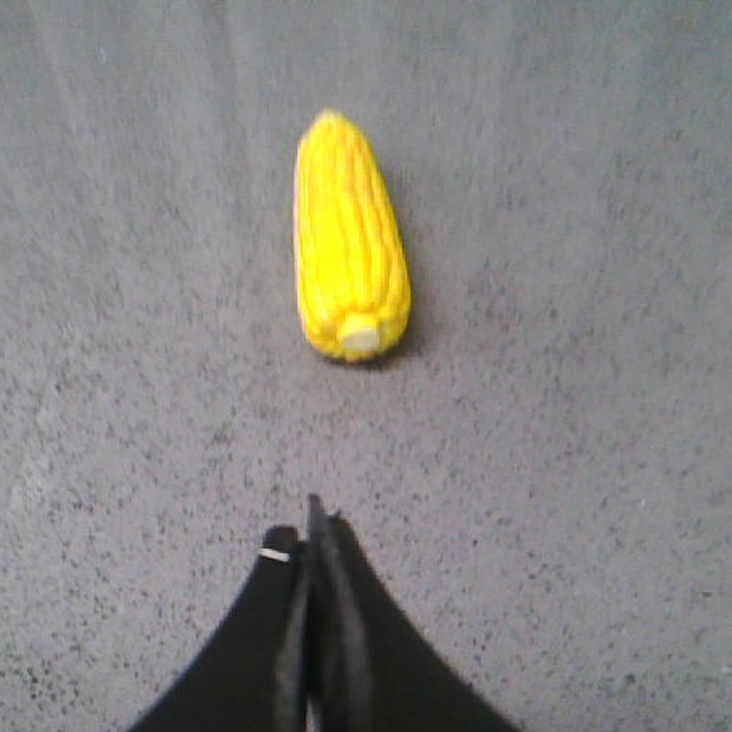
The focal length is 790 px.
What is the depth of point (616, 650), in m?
0.273
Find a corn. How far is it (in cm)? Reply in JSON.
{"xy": [351, 261], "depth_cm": 34.5}
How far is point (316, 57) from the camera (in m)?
0.558
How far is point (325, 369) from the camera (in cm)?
36.4
